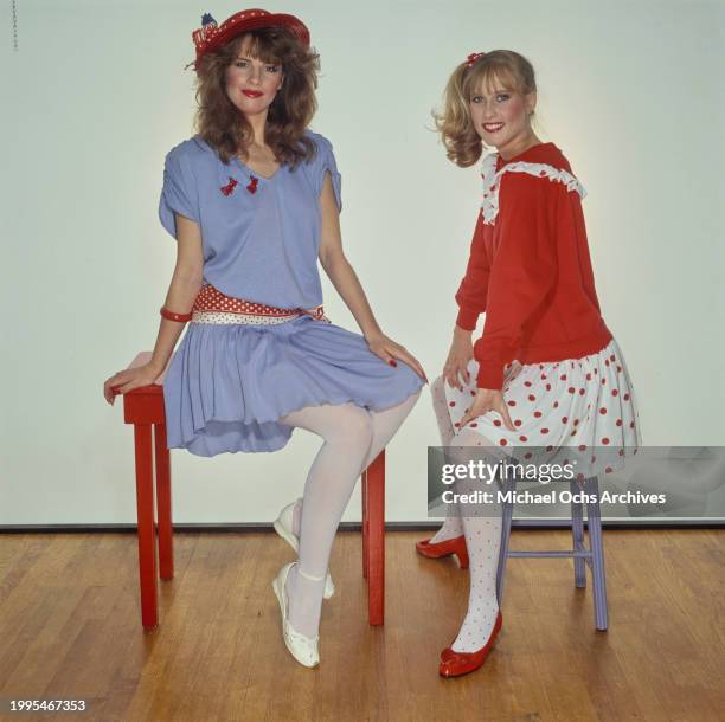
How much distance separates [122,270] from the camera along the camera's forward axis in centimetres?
401

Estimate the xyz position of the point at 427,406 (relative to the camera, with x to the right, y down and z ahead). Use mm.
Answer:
(210, 148, 4219)

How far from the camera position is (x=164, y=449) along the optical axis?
11.1 ft

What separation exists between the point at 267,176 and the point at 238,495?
1307 millimetres

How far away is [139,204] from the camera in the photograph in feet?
13.1

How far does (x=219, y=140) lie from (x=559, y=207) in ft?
2.62

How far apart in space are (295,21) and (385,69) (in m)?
0.93

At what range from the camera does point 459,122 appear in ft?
10.6

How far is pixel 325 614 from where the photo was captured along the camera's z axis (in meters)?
3.24

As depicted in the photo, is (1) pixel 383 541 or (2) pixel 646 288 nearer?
(1) pixel 383 541

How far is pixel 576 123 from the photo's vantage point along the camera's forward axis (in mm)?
3988

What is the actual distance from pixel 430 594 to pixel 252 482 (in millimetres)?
910

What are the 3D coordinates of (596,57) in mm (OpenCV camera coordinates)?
(715, -928, 3963)

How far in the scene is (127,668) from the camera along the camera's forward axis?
2936mm

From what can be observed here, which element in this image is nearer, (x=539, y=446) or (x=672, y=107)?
(x=539, y=446)

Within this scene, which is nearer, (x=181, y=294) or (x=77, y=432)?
(x=181, y=294)

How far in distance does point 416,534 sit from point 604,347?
1043 millimetres

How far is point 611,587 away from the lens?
340cm

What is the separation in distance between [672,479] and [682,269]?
66 cm

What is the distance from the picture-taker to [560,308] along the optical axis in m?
3.02

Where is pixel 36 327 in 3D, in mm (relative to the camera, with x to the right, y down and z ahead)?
(-1018, -105, 4047)
